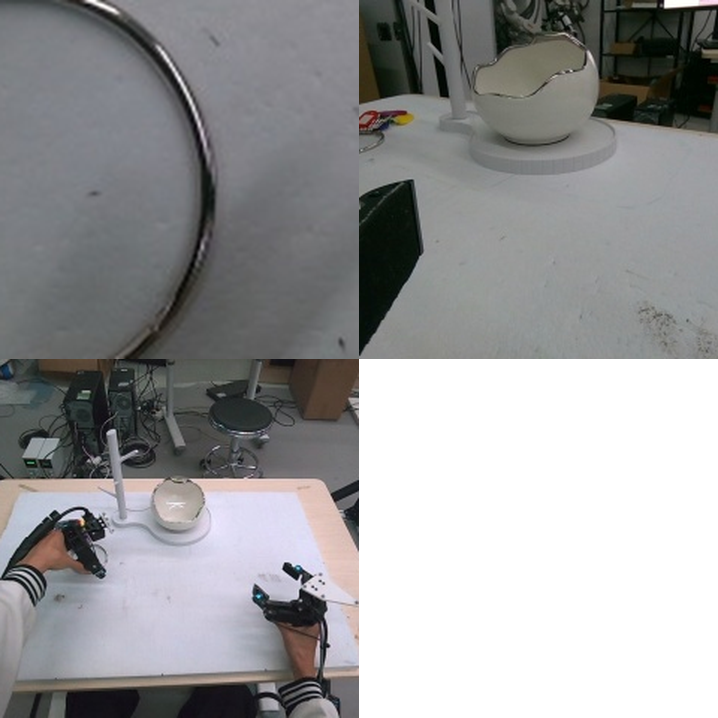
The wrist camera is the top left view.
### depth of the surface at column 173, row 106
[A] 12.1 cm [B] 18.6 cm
[A]

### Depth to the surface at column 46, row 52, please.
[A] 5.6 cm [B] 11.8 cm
[B]

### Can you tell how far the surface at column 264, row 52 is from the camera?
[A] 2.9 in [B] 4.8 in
[B]

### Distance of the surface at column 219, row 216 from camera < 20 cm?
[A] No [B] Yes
[B]

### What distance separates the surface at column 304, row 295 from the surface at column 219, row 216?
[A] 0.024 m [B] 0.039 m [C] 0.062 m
[A]

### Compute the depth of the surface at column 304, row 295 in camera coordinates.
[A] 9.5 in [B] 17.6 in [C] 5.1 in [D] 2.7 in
[C]

